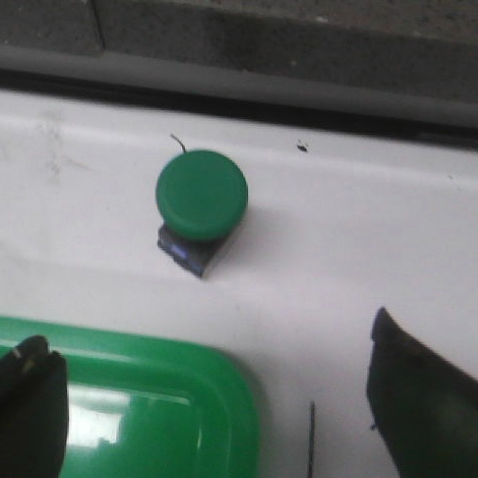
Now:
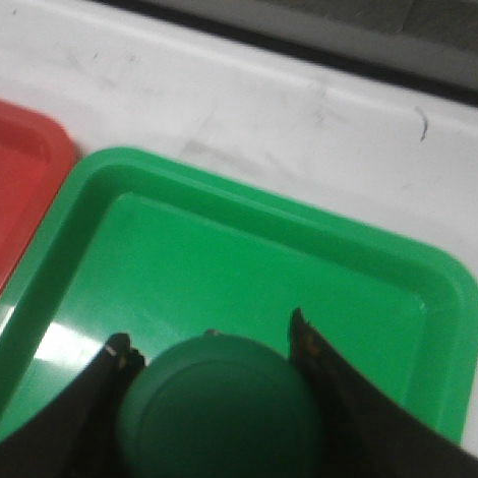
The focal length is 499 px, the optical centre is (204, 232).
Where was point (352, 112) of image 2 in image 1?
[94, 154]
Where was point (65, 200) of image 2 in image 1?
out of view
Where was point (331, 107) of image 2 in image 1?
[67, 152]
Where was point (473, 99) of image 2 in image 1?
[237, 109]
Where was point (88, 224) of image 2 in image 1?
out of view
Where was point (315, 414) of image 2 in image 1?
on the gripper
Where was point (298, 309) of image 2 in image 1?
hidden
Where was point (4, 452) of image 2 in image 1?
on the gripper
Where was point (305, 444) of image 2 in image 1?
on the gripper
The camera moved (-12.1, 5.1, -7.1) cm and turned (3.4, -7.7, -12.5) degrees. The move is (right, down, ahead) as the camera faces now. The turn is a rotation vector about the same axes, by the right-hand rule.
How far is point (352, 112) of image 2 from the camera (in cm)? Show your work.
Same point in image 1: (94, 154)
Lens distortion: small
Corrected for the turn = (94, 154) rotated by (-3.4, 7.7, 12.5) degrees = (178, 171)
Disparity in x = 178 - 352 = -174 px
Pixels from centre = 178 - 204 = -26 px
Depth = (focal length * move right - pixels from centre * move ahead) / disparity = (499 * (-12.1) - (-26) * (-7.1)) / (-174) = (-6037.9 - 184.6) / (-174) = -6222.5 / (-174) = 35.8 cm
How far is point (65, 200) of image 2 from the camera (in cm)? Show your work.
Same point in image 1: out of view, so can't triangulate
Depth ≈ 31.3 cm
